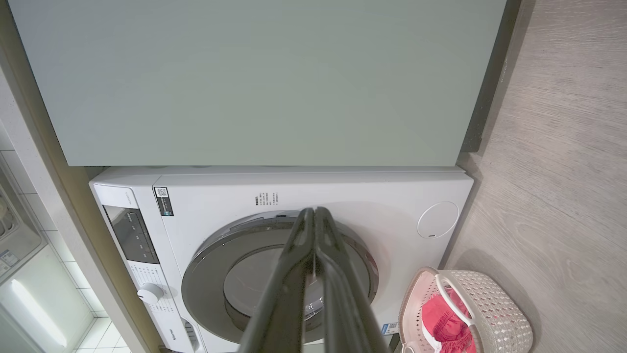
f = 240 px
Check which of the spot at (55, 287) and the machine located at (343, 196) is farther from the camera.
The spot at (55, 287)

is the spot at (434, 132) further away than 60 cm from cam
No

Along the viewing direction, how far away is the spot at (62, 52)?
35.9 cm

Length of the straight line joining the spot at (426, 138) and the machine located at (343, 196)?
22.0 cm

